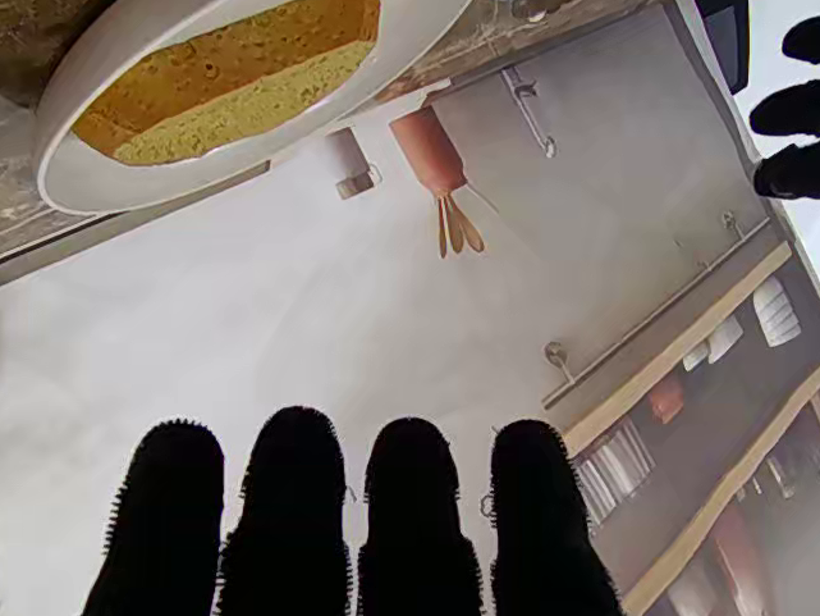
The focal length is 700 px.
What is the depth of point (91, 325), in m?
0.624
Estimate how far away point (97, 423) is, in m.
0.616
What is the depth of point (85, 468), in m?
0.606
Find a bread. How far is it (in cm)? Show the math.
Pixel: (228, 83)
Edge pixels: (82, 138), (377, 30)
Span in the image = √((377 − 82)² + (138 − 30)²) = 314 px
Physical span ≈ 16.2 cm
Distance from the camera = focal length × physical span / span in the image = 700 × 16.2 / 314 = 36.1 cm
